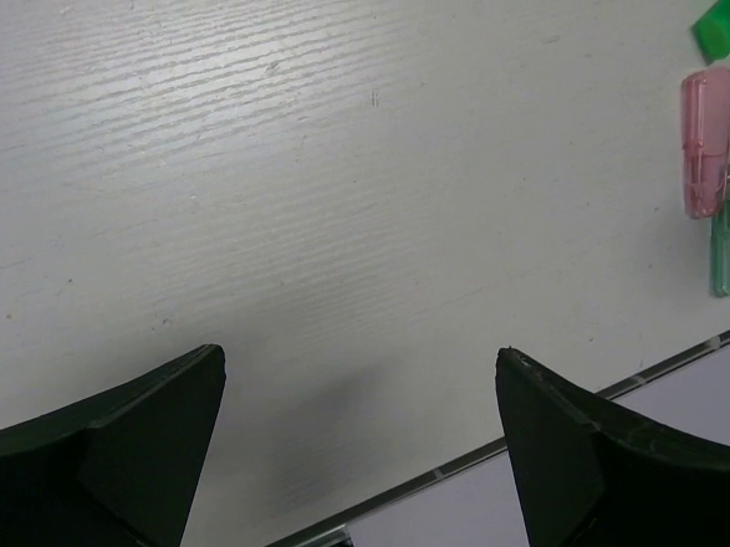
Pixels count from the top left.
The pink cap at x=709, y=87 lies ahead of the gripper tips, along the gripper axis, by 19.2 centimetres.
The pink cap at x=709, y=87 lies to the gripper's right.
